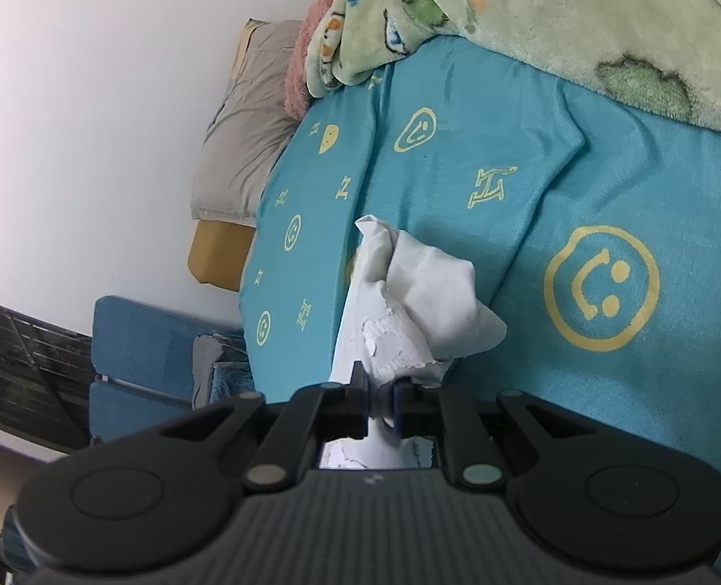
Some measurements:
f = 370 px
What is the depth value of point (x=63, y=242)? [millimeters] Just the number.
1064
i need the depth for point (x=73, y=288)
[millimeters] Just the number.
1146
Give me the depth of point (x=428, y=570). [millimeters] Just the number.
37
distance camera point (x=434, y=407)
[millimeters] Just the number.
91
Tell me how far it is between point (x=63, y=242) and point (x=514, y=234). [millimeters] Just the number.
1504
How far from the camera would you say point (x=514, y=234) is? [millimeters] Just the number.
235
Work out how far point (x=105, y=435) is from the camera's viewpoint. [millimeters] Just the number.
1323
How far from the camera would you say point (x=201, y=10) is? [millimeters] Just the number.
910
